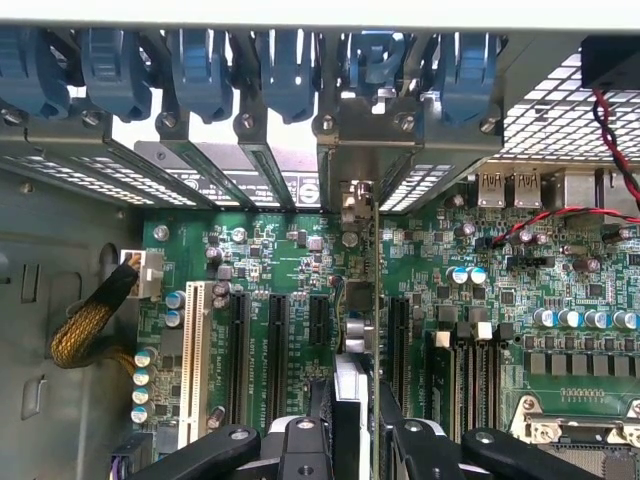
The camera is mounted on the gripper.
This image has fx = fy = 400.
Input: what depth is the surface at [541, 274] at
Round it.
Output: I'd say 0.21 metres.
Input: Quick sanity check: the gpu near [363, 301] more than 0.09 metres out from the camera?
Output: Yep
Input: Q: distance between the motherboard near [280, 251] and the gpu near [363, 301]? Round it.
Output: Straight line: 0.05 metres.
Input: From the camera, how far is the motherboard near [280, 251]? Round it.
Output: Approximately 0.21 metres.
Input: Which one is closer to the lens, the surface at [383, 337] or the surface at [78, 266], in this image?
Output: The surface at [78, 266] is in front.
